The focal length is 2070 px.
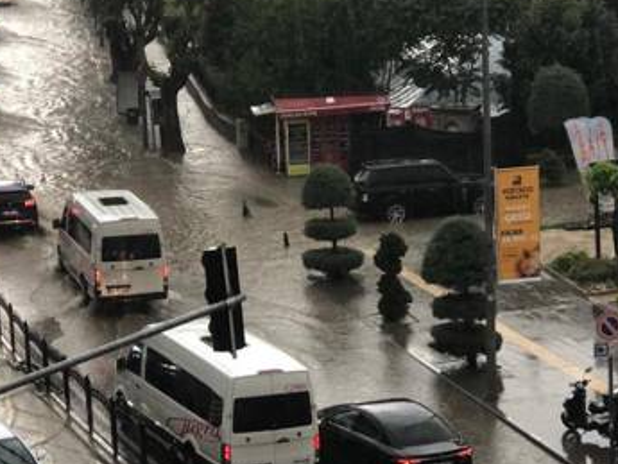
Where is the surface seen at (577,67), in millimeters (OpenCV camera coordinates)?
(8811, -5405, 68024)

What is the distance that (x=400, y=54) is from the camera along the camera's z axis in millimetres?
70154

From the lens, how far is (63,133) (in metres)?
75.6

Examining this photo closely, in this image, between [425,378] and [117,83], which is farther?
[117,83]

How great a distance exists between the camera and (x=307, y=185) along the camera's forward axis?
2124 inches

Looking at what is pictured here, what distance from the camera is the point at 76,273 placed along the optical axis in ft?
168

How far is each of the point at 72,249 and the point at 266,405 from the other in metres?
17.9

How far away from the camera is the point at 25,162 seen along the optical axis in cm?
7016

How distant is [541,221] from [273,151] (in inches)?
509

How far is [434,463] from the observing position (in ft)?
115

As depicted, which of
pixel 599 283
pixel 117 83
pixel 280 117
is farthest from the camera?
pixel 117 83

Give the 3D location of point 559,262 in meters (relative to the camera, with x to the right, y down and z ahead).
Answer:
(6.36, 0.77, 52.63)

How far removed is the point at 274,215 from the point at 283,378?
26.7m

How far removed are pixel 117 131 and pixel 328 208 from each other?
20.7 metres

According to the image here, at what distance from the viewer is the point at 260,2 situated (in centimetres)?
7186

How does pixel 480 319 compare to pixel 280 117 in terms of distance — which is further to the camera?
pixel 280 117

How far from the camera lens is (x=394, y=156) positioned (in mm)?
65778

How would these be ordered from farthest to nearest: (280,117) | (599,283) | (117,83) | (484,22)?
(117,83) > (280,117) > (599,283) > (484,22)

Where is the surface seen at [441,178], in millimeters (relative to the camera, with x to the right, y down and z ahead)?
(3807, -1544, 59539)

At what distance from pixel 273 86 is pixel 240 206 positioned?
8840 mm

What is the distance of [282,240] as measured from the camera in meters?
57.4

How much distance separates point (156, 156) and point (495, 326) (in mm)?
28376

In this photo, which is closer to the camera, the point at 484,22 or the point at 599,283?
the point at 484,22
